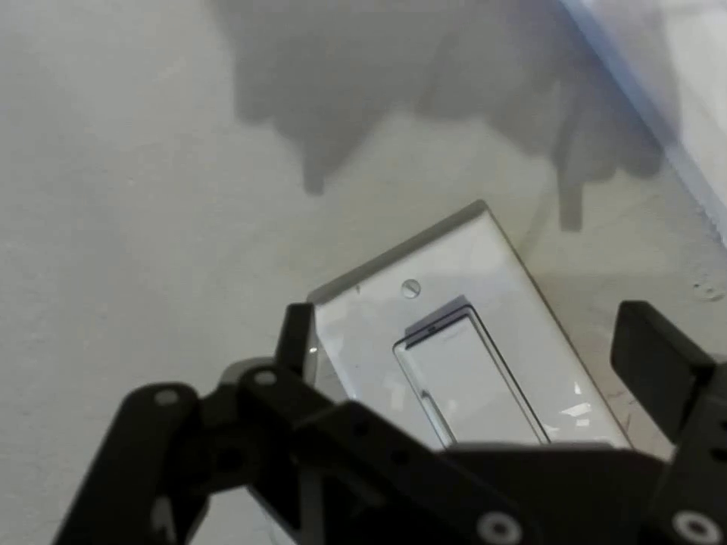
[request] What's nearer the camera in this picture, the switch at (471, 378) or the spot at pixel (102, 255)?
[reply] Closer: the switch at (471, 378)
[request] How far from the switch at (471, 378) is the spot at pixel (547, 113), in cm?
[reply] Just about 10.2 centimeters.
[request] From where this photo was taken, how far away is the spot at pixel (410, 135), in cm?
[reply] The camera is 21.2 centimeters from the spot at pixel (410, 135).
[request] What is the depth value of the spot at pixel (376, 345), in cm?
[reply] Approximately 19.7 centimeters.
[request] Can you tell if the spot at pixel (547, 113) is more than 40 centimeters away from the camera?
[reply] No.
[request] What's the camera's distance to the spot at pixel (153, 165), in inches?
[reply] 8.9 inches.
